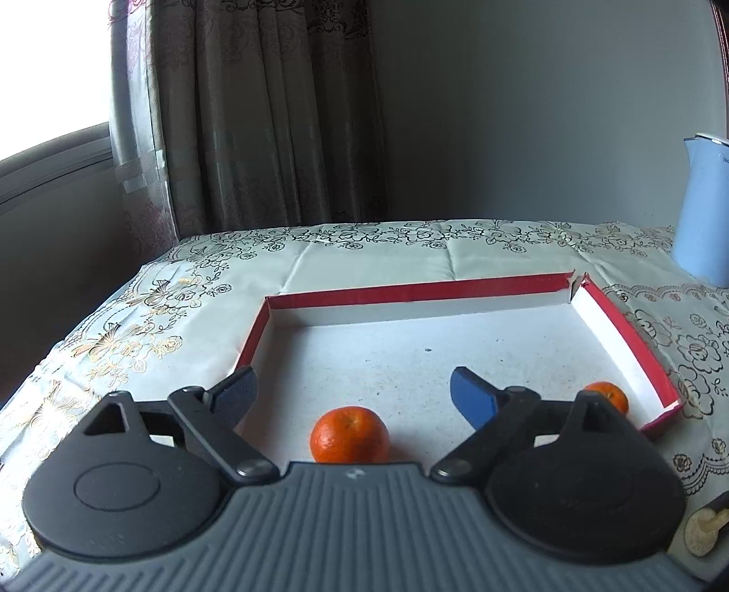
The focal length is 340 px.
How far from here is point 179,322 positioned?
0.34m

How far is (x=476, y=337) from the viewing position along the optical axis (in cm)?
27.9

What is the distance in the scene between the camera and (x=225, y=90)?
58.7cm

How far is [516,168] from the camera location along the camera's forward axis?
3.198ft

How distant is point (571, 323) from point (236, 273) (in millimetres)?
403

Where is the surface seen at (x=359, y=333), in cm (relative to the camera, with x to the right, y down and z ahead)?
(0.4, 3.9, 30.0)

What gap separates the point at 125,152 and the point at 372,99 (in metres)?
0.87

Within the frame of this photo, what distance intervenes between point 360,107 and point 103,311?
41.47 inches

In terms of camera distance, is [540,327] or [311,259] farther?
[311,259]

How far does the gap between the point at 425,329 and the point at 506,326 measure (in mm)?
77

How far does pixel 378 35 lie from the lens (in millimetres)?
983

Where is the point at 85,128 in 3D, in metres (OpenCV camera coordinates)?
(-0.603, -0.359, 0.513)

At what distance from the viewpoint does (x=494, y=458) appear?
0.205ft

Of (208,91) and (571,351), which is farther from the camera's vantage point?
(208,91)

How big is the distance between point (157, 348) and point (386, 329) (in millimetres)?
231

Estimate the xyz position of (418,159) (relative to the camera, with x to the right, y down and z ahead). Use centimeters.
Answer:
(22.7, -46.6, 114.8)

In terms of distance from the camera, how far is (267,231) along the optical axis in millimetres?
588

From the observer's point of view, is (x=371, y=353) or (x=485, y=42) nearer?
(x=371, y=353)

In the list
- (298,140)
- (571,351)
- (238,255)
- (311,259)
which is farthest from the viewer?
(298,140)

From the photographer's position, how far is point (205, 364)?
0.28 meters

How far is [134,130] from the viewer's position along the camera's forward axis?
53.2 centimetres

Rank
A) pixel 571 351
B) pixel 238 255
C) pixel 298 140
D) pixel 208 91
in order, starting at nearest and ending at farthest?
1. pixel 571 351
2. pixel 238 255
3. pixel 208 91
4. pixel 298 140

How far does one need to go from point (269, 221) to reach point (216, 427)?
0.77 meters
